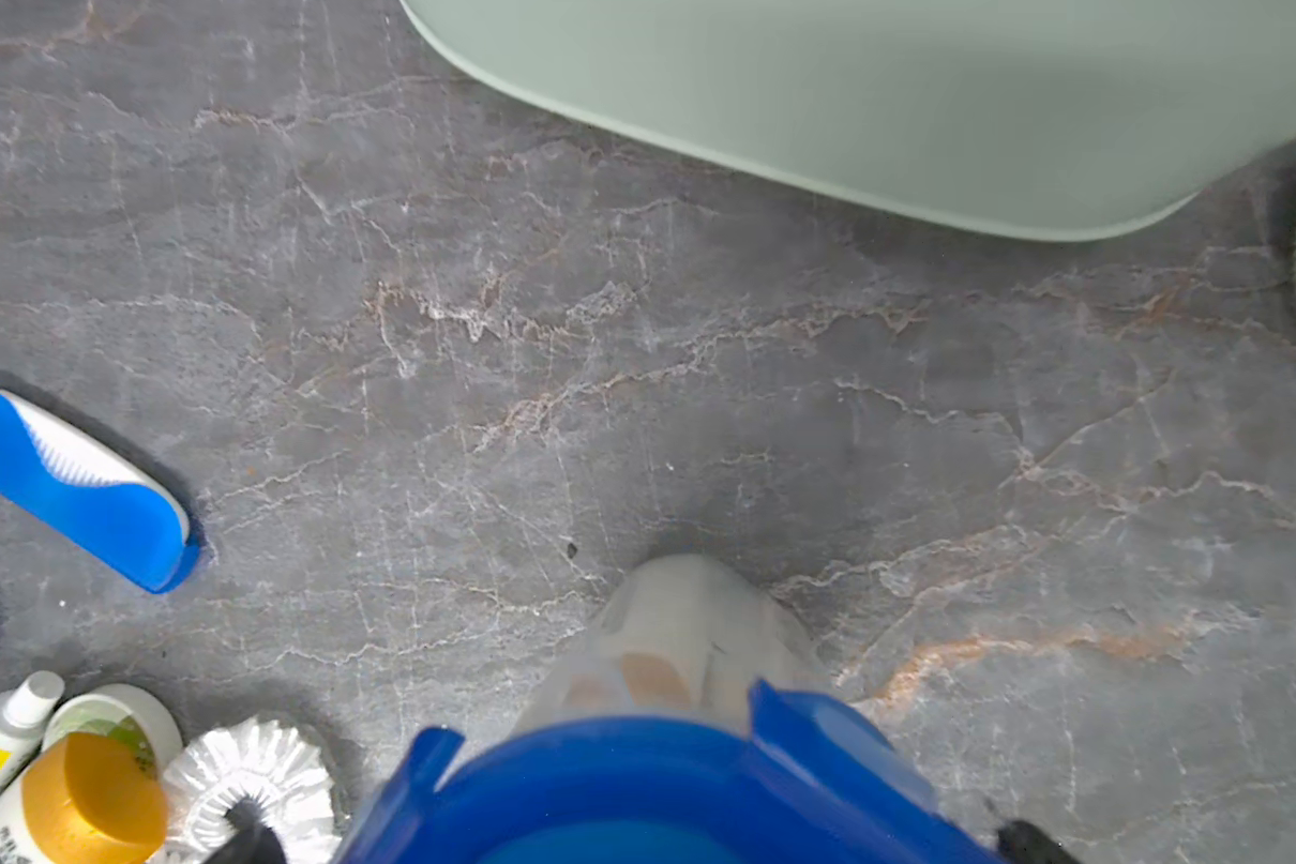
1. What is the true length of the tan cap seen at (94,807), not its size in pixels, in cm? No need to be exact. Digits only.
4
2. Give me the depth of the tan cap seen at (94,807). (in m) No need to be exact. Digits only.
0.21
